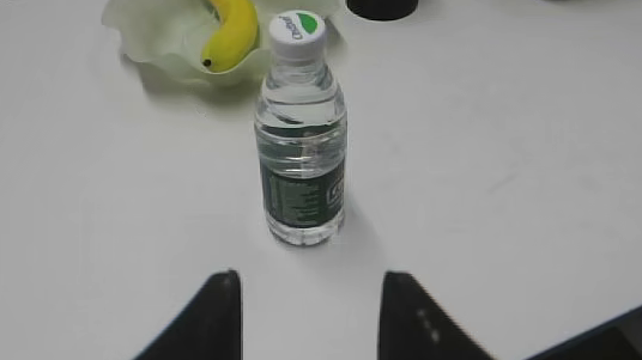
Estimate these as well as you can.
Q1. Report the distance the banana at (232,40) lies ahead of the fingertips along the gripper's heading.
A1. 41.9 centimeters.

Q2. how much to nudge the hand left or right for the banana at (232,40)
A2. Left 6.1 centimeters.

